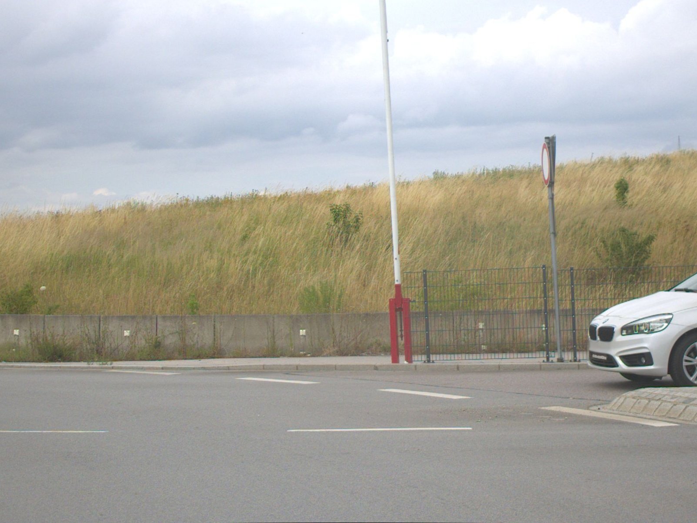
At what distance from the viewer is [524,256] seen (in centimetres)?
3201

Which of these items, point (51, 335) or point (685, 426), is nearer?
point (685, 426)

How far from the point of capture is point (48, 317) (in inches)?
1126

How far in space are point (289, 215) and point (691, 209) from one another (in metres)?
9.52

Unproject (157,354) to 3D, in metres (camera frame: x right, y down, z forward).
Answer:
(-3.18, 1.54, 24.82)

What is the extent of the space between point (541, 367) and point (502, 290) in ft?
31.3

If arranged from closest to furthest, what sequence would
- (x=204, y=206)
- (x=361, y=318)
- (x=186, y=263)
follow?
(x=361, y=318) < (x=186, y=263) < (x=204, y=206)

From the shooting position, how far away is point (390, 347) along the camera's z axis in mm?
24844

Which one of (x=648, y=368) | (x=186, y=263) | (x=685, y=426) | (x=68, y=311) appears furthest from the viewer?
(x=186, y=263)

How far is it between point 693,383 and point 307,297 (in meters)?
13.6

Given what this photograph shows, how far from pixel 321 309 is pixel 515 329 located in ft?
12.0

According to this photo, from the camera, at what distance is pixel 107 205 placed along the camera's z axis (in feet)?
115

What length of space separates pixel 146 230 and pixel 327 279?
21.9 ft

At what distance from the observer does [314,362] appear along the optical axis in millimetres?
23615

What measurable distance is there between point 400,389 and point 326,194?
20.8 meters

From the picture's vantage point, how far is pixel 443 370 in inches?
789

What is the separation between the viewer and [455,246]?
33266 mm

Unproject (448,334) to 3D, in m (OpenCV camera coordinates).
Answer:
(1.68, 1.21, 25.11)

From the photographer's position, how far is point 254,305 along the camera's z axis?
1128 inches

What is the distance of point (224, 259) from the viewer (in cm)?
3132

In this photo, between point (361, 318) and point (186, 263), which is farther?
point (186, 263)

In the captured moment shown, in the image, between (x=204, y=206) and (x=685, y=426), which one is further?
(x=204, y=206)

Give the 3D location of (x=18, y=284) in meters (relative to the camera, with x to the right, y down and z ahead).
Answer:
(-6.90, 0.47, 31.22)
